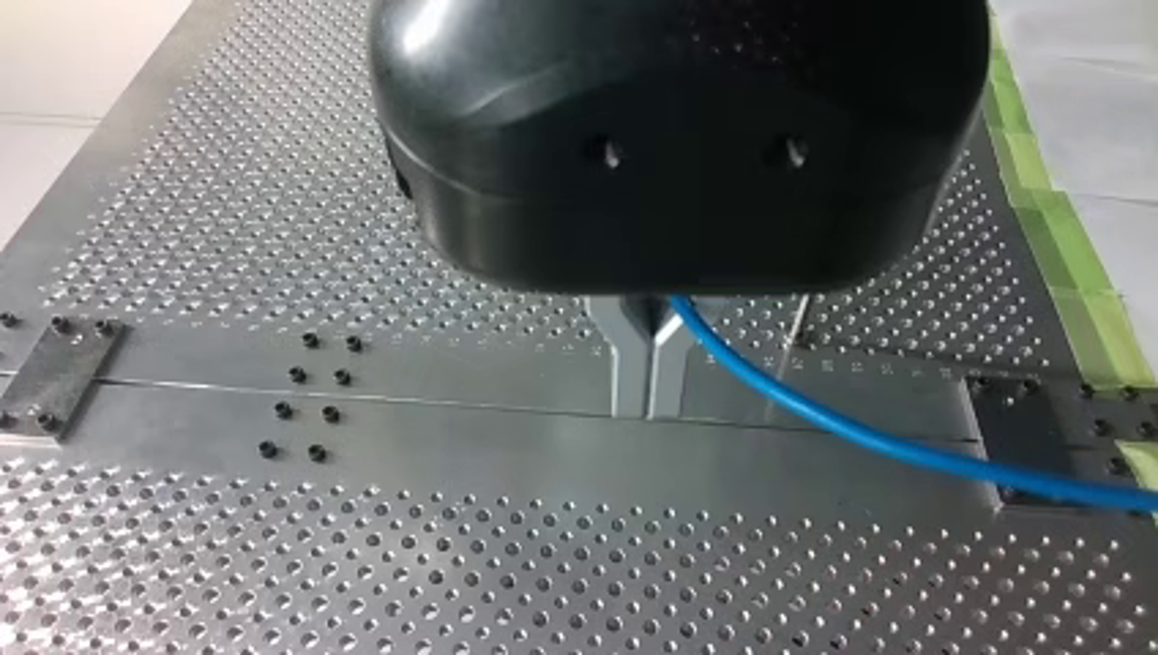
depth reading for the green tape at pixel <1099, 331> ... 23.6 inches
